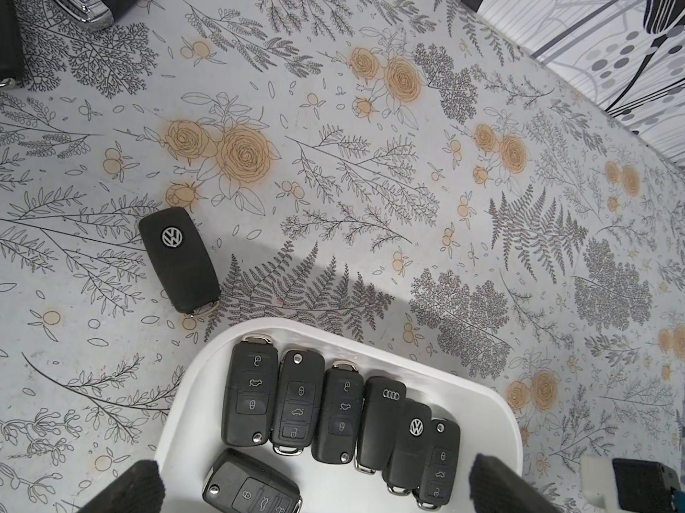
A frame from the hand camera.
the storage box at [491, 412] sideways distance from gripper: 13 centimeters right
L/R offset from the fingertips to the round badge: 9 centimeters left
L/R offset from the fingertips to the seventh: 4 centimeters left
wrist-cam vertical offset from the gripper's centerline to the round badge: 2 centimeters up
the seventh offset above or below gripper aim (wrist camera): 12 centimeters down
measured depth of the round badge: 21 centimeters
